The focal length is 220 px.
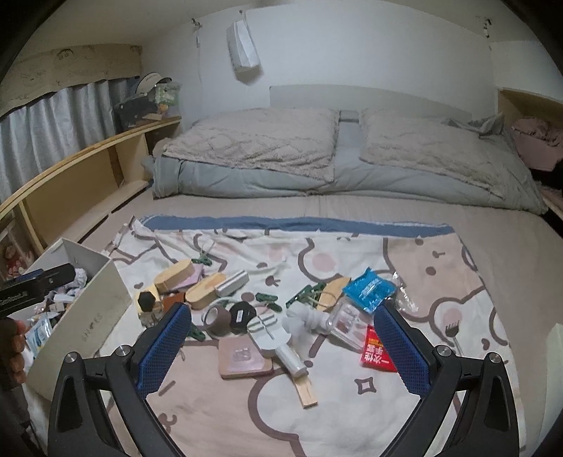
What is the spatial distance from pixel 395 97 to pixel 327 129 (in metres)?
0.48

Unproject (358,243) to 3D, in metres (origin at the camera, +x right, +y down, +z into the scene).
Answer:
(0.156, 0.003, 0.434)

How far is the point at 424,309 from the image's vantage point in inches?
11.94

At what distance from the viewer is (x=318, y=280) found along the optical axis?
389 millimetres

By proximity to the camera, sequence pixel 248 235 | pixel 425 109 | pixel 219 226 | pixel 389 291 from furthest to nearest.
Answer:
pixel 425 109
pixel 219 226
pixel 248 235
pixel 389 291

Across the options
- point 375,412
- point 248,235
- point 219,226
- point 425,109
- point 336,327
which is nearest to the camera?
point 375,412

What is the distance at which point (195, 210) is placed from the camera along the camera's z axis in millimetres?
691

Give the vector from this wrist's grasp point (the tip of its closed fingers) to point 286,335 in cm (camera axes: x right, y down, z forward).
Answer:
(0.3, 9.0, 14.5)

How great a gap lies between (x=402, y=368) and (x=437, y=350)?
0.02m

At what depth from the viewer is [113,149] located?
0.83 m

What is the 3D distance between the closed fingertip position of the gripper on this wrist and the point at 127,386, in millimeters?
100

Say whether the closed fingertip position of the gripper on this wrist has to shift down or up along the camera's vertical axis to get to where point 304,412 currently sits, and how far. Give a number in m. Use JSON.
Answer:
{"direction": "down", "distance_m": 0.170}

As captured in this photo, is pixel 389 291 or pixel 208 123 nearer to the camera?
pixel 389 291

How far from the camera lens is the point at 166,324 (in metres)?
0.08

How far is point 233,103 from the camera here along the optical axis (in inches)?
38.78

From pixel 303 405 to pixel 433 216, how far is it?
63.2 cm

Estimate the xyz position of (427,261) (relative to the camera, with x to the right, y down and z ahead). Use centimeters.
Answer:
(30.9, 4.2, 39.2)

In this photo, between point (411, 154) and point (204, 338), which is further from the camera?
point (411, 154)

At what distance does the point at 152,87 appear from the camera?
74.6 cm

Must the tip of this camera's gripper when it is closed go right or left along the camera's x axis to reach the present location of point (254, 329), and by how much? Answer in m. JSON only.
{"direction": "left", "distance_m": 0.041}

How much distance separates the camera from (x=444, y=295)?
0.31m

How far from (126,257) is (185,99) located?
1.04 metres

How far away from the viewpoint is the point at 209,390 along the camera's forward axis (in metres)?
0.23

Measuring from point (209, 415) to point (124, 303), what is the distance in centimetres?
28.6

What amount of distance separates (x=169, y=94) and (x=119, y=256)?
3.103 ft

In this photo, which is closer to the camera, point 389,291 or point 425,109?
point 389,291

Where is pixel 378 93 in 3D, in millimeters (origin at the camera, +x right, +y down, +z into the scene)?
(475, -745, 827)
